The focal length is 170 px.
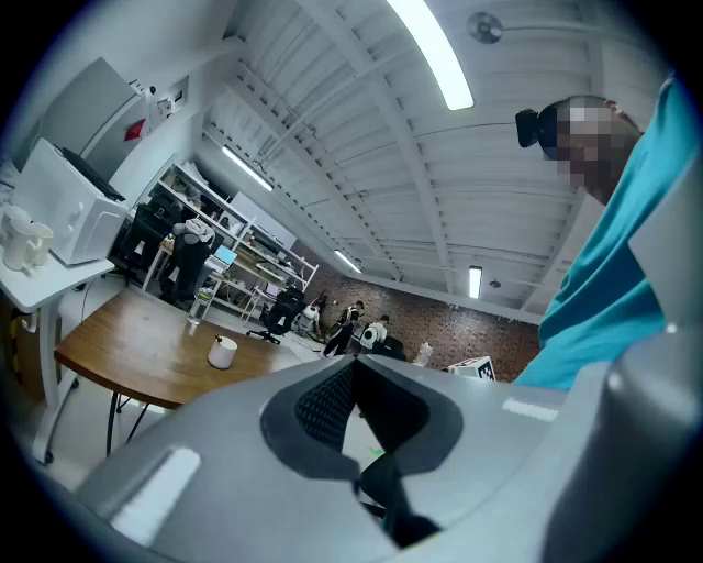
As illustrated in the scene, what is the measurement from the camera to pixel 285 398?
0.057 meters

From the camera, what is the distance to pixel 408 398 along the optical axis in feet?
0.201

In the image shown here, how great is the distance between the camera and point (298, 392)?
2.45 inches
